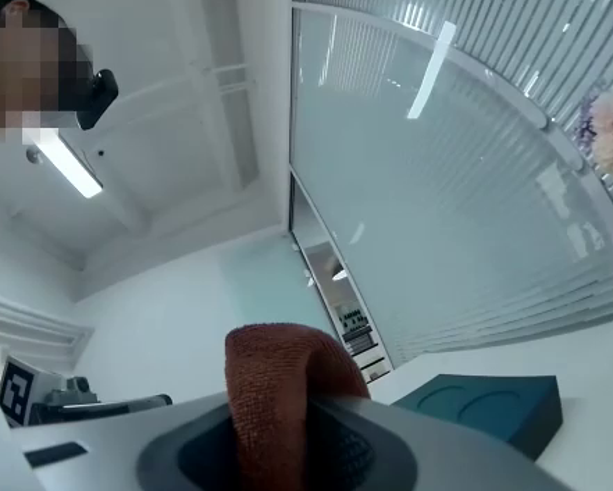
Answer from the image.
**Question:** Depth estimate for the spot at pixel (274, 91), please. Give it in m. Use a full sentence.
**Answer:** The camera sees the spot at pixel (274, 91) at a depth of 1.38 m.

**Question:** Find the distance between the spot at pixel (245, 412) and the camera. Give it in m. Use a full sentence.
**Answer:** The image puts the spot at pixel (245, 412) at a depth of 0.06 m.

**Question:** Of the two, the spot at pixel (341, 182) and the spot at pixel (245, 160), which one is farther back? Use a full sentence.
**Answer:** As for the spot at pixel (341, 182) and the spot at pixel (245, 160), the farther away is the spot at pixel (245, 160).

**Question:** Estimate how far from the lens the spot at pixel (211, 117) is. Give it in m. Use a full sentence.
**Answer:** The spot at pixel (211, 117) appears at a camera distance of 1.96 m.

